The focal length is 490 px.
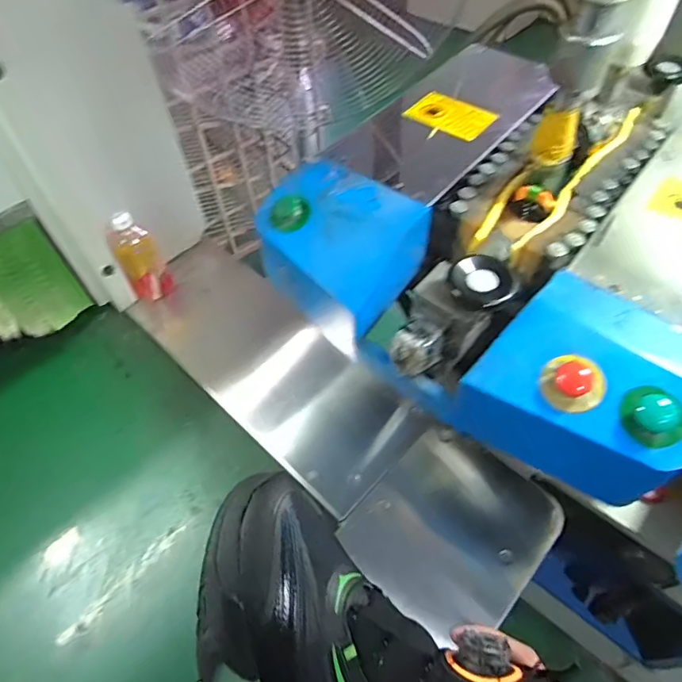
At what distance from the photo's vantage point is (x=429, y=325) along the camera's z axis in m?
0.546

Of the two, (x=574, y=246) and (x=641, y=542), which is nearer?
(x=574, y=246)

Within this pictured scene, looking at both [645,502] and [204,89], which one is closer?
[645,502]

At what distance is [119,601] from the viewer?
0.676 metres

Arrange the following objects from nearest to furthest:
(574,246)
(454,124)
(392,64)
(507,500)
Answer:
(574,246) < (454,124) < (507,500) < (392,64)

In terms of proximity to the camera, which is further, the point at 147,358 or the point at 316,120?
the point at 316,120

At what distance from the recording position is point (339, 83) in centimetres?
119.5

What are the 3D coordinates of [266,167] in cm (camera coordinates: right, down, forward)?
(-22.7, -53.1, 150.9)

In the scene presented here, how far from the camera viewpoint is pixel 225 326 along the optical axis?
932 mm

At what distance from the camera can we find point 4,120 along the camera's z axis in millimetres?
649

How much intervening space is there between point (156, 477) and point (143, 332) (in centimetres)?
26.8

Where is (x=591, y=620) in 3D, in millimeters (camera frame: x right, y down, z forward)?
(544, 606, 1067)

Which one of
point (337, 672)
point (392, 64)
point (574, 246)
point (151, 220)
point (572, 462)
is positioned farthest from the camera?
point (392, 64)

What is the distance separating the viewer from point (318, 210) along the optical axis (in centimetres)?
63.0

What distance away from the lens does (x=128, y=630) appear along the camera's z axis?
66.9cm

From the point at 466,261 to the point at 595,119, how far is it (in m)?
0.357

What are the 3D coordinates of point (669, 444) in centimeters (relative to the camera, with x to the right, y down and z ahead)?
(30.3, 9.5, 45.4)

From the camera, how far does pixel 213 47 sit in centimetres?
121.3

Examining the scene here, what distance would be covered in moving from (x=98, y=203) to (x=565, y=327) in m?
0.731

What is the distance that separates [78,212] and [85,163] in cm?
7.8

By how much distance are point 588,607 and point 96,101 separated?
53.41 inches

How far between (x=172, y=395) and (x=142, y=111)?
47.6cm

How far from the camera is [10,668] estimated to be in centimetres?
61.9
